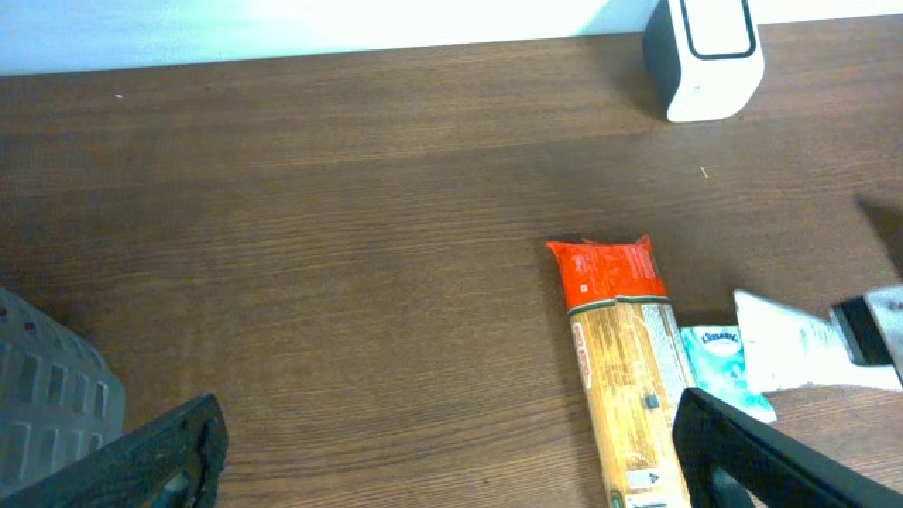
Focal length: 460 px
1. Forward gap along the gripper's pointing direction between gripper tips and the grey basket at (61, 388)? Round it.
5 inches
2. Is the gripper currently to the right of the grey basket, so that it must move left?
yes
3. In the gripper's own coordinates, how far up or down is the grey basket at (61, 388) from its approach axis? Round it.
4 inches down
